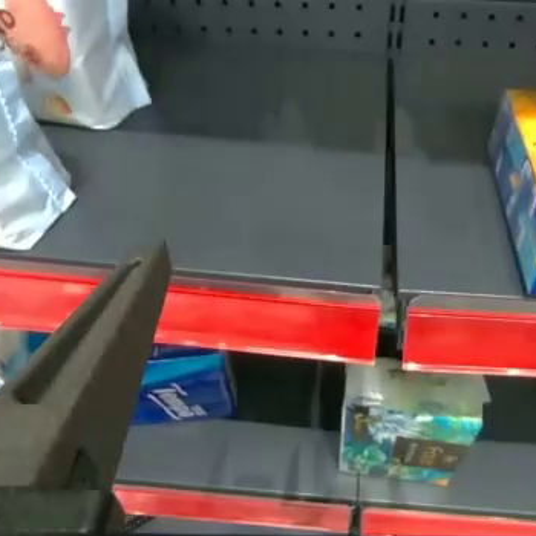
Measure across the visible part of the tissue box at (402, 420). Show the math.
True span ≈ 13.1 cm
Edge pixels: (343, 412), (480, 431)
Span in the image = sqrt((480 - 343)^2 + (431 - 412)^2) = 138 px
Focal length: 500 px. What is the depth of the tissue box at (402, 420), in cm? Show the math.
Depth = focal length * true span / span in the image = 500 * 13.1 / 138 = 47.5 cm
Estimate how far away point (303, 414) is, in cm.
67.0
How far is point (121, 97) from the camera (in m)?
0.39
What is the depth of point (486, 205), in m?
0.33
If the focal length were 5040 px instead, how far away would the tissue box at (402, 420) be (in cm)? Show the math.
Depth = focal length * true span / span in the image = 5040 * 13.1 / 138 = 478.4 cm
